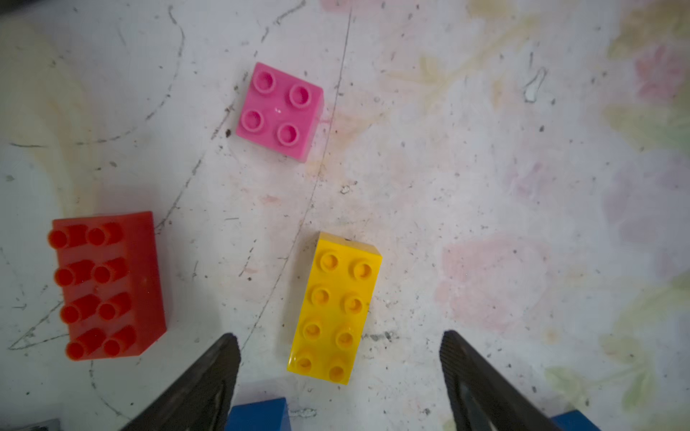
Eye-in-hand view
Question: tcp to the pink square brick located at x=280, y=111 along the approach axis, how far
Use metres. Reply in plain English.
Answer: The forward offset of the pink square brick located at x=280, y=111 from the gripper's fingertips along the gripper's axis is 0.053 m.

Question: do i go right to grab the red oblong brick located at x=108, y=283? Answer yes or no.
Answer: No

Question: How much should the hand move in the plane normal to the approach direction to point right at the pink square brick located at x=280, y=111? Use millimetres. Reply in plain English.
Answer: The sideways and vertical offset from the gripper's axis to the pink square brick located at x=280, y=111 is 27 mm to the left and 76 mm up.

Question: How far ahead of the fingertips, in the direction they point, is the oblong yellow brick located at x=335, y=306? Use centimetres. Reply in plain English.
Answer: The oblong yellow brick located at x=335, y=306 lies ahead of the gripper tips, along the gripper axis, by 2.2 cm.

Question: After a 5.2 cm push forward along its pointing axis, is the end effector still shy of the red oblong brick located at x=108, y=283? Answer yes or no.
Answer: No

